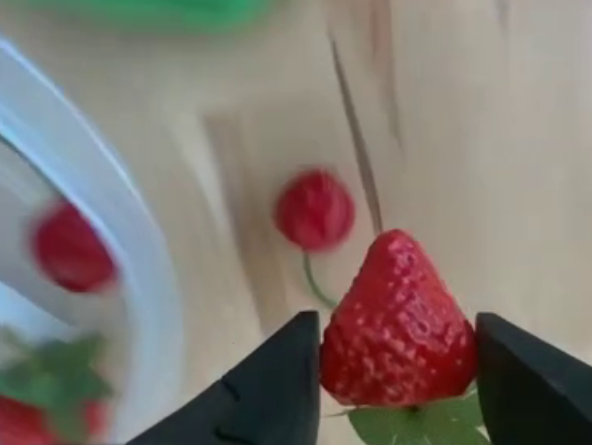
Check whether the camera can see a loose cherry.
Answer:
yes
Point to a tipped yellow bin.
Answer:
The camera can't see the tipped yellow bin from here.
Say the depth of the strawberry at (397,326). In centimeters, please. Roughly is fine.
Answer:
The camera is 9 cm from the strawberry at (397,326).
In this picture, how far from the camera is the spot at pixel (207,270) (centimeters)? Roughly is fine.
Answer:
Depth: 17 cm.
